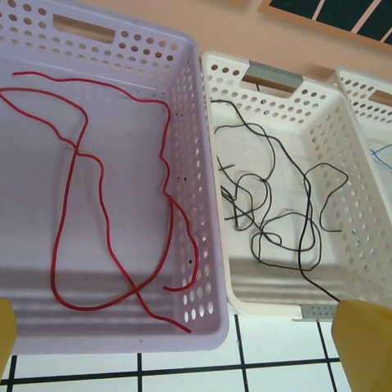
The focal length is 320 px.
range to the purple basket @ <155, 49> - 38 cm
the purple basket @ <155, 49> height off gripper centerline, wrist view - 6 cm up
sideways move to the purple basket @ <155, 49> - 2 cm left
